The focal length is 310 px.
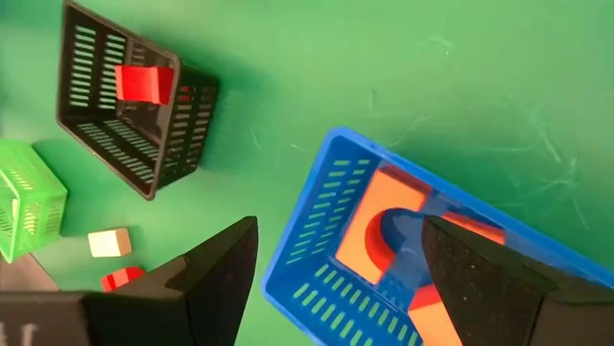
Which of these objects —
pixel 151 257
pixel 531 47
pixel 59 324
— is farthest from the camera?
pixel 151 257

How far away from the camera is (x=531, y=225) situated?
16.3 cm

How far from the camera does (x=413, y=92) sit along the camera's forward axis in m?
0.184

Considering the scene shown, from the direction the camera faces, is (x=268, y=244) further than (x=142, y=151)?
No

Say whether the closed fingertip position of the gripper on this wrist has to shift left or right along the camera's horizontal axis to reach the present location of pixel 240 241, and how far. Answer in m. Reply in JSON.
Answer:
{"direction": "left", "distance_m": 0.029}

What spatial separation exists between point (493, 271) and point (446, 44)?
14.3cm

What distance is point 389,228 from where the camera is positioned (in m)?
0.198

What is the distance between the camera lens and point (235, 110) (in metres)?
0.253

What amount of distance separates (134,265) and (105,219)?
7.2 cm

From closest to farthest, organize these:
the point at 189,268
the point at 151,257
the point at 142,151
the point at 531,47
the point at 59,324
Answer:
the point at 59,324 < the point at 189,268 < the point at 531,47 < the point at 142,151 < the point at 151,257

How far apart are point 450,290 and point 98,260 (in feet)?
1.476

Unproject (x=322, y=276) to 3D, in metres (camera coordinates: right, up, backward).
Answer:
(0.010, -0.068, -0.209)

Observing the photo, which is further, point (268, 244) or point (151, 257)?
point (151, 257)

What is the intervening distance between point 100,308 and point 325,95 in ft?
0.633

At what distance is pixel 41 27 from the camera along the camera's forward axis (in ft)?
1.287

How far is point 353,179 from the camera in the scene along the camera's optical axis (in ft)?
0.618

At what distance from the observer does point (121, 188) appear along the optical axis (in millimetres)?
353

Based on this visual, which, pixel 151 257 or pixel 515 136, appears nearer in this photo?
pixel 515 136

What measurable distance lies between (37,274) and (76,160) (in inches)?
10.90

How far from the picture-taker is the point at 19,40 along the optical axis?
429 millimetres

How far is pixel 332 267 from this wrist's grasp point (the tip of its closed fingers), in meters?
0.119

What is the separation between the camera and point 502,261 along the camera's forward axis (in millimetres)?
70

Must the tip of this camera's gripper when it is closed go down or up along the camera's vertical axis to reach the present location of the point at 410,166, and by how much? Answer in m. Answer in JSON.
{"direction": "up", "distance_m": 0.022}

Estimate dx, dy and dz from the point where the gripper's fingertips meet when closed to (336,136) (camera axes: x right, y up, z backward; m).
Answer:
(0.003, 0.037, -0.043)

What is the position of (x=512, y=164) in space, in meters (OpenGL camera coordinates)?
(0.109, 0.006, -0.163)

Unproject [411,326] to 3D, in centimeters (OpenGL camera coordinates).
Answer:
(6.5, -9.5, -19.4)

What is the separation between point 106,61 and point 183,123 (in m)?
0.135
